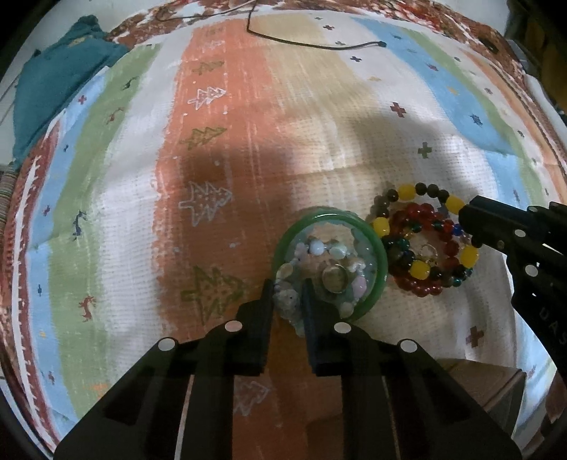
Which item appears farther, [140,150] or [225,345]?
[140,150]

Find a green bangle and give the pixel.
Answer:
[381,264]

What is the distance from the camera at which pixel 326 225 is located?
14.5cm

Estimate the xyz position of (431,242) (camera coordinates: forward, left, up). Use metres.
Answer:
(0.140, -0.110, -0.007)

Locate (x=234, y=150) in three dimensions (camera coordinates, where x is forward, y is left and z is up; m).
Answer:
(0.160, 0.042, 0.065)

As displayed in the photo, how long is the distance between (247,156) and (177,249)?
0.086 metres

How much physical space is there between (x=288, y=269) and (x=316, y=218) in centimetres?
3.7

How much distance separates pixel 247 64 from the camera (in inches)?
7.81

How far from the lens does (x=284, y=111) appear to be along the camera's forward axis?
0.568ft

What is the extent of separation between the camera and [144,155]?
0.522 feet

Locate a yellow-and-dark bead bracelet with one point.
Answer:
(408,193)

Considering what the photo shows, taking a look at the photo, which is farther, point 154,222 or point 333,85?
point 333,85

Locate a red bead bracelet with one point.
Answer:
(425, 212)

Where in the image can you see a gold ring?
[335,278]

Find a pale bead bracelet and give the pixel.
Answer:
(319,248)

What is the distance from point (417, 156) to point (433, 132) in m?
0.046

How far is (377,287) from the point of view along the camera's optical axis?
127 mm

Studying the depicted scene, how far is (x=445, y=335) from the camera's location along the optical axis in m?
0.120

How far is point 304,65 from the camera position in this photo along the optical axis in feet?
0.647

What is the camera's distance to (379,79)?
190mm

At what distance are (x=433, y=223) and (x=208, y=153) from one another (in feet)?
0.602
